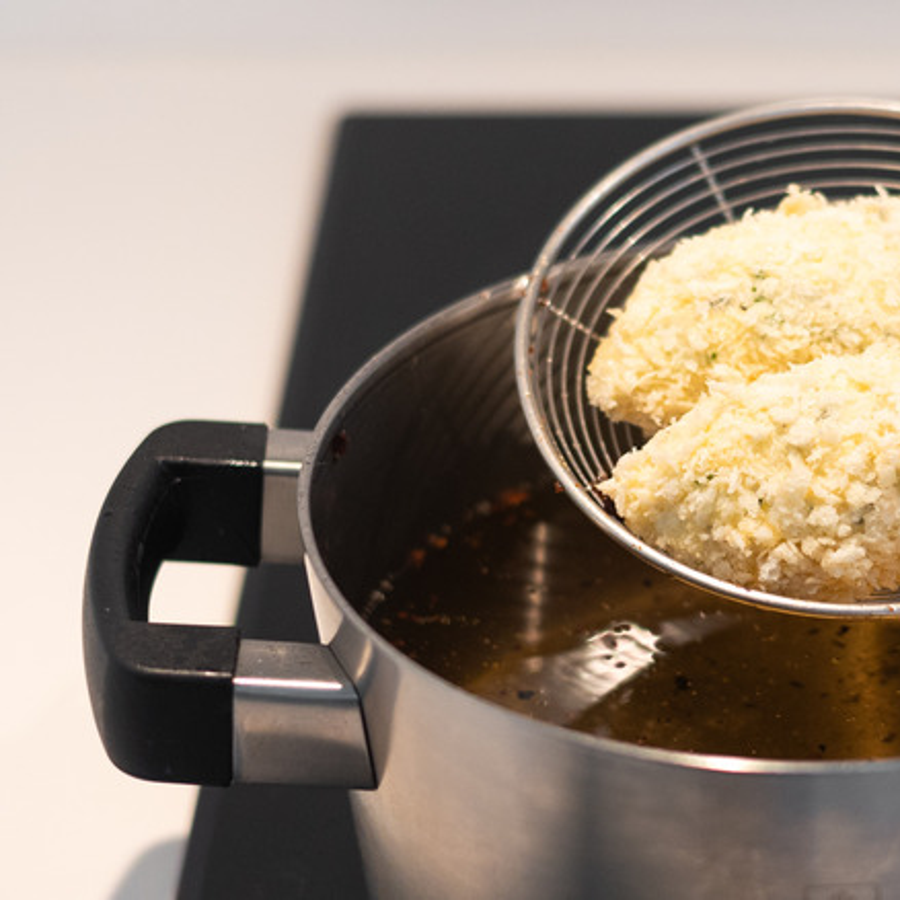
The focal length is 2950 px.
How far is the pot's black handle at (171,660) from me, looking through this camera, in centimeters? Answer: 52.4
